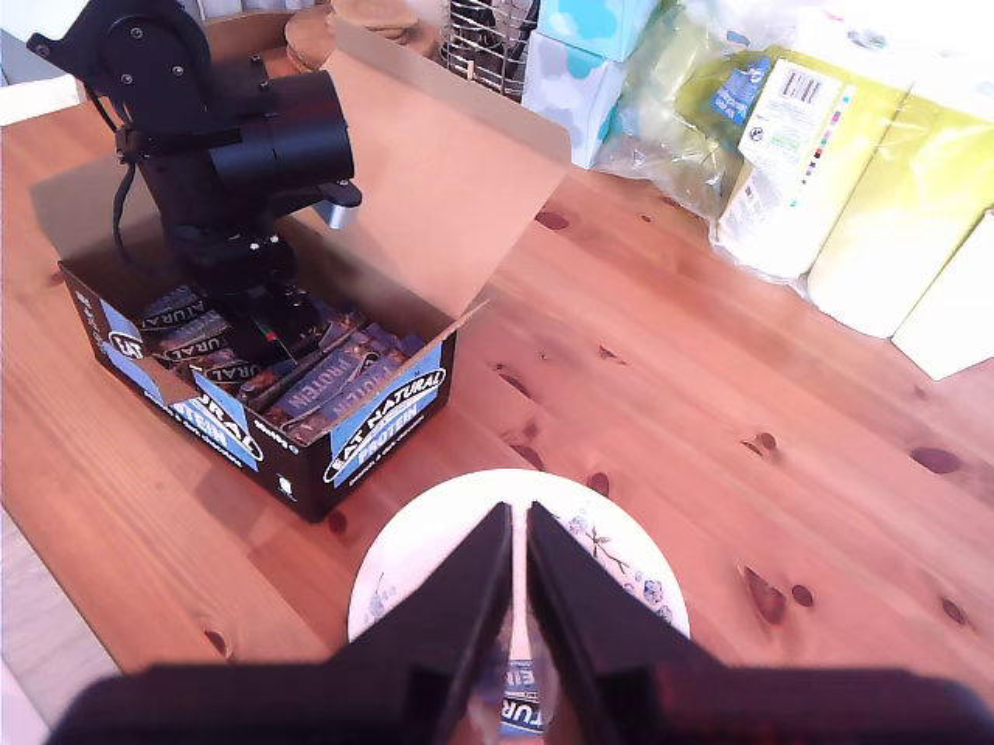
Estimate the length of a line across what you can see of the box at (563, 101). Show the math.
Actual size: about 10.1 cm
Opposite edges: (525, 88), (610, 117)
Size in the image = sqrt((610 - 525)^2 + (117 - 88)^2) = 90 px
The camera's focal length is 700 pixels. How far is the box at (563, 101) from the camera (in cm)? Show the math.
Depth = focal length * actual size / size in the image = 700 * 10.1 / 90 = 78.6 cm
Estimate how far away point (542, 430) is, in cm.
53.8
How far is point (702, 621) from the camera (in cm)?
45.0
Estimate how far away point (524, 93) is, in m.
0.792
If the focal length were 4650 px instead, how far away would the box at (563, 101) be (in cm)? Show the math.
Depth = focal length * actual size / size in the image = 4650 * 10.1 / 90 = 521.8 cm
